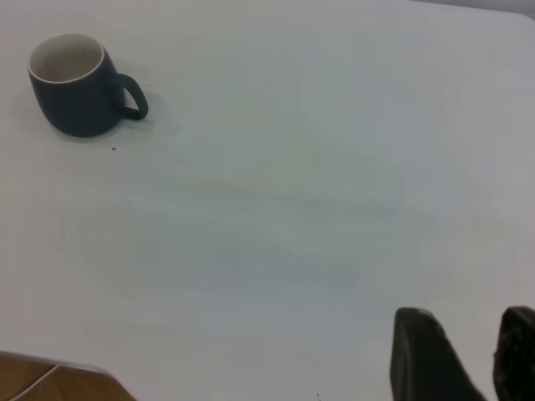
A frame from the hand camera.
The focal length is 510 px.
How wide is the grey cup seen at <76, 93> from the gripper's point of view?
Looks like 8.7 centimeters.
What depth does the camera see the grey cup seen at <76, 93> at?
It's roughly 51.4 centimeters from the lens.
